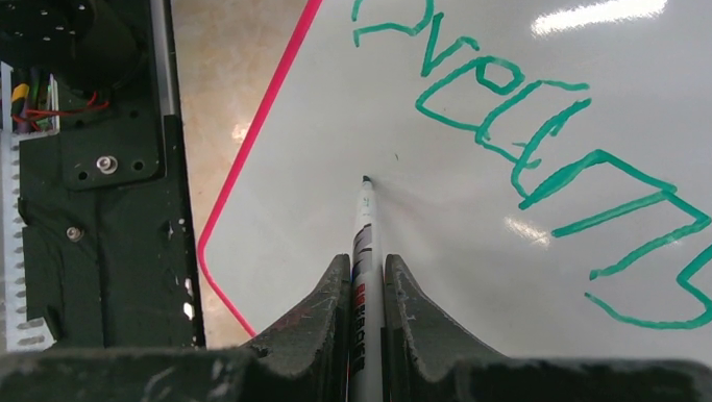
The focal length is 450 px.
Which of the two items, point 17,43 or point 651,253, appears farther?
point 17,43

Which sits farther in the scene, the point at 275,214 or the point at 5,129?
the point at 5,129

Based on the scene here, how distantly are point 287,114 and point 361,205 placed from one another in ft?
0.217

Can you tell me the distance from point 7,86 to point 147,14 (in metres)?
0.120

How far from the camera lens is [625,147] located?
0.130 m

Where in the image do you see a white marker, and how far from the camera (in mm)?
[363, 221], 157 mm

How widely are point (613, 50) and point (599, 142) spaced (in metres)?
0.027

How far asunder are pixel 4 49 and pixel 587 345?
335 millimetres

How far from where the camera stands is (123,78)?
338mm

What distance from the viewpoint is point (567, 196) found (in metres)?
0.145

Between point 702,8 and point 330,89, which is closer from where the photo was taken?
point 702,8

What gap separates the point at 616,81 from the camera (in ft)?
0.413

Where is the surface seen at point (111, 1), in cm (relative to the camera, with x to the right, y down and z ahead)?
(-19.0, -15.6, 36.1)

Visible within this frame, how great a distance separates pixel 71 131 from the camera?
0.342m

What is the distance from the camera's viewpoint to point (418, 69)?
6.39 inches

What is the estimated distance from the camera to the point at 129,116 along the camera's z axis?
0.342 m

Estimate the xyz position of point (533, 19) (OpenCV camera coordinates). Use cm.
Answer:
(5.4, -5.5, 13.4)

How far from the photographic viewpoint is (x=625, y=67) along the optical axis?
0.123m
